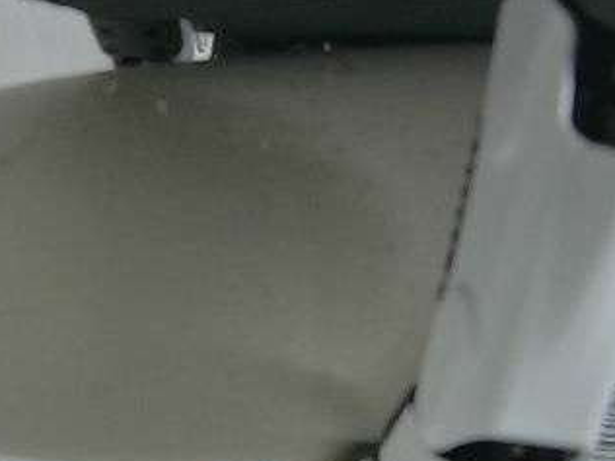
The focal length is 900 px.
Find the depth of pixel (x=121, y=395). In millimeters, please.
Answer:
approx. 139 mm
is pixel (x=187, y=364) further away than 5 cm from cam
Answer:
yep
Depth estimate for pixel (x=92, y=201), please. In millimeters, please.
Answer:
approx. 135 mm
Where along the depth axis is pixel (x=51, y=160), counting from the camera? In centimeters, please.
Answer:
approx. 13.9 cm
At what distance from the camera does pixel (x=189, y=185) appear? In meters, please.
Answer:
approx. 0.133 m
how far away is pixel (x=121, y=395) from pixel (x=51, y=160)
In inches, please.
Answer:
approx. 1.5 in
